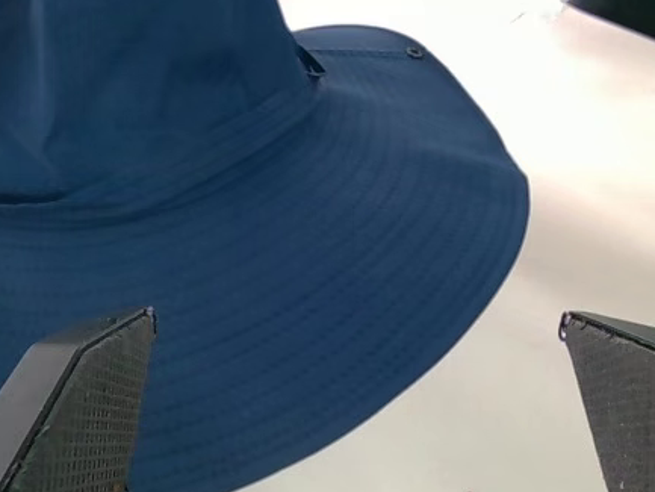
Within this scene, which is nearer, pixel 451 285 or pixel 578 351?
pixel 578 351

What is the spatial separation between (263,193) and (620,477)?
13.6cm

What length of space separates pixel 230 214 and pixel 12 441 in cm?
13.1

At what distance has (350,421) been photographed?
0.472 ft

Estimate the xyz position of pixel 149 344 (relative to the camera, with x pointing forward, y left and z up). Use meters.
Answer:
(0.100, 0.031, -0.017)

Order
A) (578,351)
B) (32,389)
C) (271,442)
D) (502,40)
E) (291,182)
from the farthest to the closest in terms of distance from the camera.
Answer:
1. (502,40)
2. (291,182)
3. (271,442)
4. (578,351)
5. (32,389)

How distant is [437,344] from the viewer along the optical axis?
0.16 meters

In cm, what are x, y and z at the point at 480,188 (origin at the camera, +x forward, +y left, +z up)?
(20.7, -5.2, 1.9)

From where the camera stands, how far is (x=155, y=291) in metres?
0.17

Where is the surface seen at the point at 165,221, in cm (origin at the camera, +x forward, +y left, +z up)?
(18.4, 5.0, 0.7)

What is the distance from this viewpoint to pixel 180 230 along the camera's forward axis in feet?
0.60

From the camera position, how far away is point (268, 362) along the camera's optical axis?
6.13 inches

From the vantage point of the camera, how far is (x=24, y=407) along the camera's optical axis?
6.5cm

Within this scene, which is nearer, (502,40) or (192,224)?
(192,224)

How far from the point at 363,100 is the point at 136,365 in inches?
6.87

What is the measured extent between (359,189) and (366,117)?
4.5 centimetres

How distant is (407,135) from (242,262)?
0.290ft

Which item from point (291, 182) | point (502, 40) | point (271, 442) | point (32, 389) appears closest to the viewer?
point (32, 389)

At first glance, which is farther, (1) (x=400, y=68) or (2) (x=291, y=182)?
(1) (x=400, y=68)

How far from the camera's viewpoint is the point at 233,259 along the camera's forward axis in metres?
0.18

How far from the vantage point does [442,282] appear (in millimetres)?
174

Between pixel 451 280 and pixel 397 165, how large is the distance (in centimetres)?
5.4

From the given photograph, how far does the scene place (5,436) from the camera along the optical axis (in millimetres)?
61
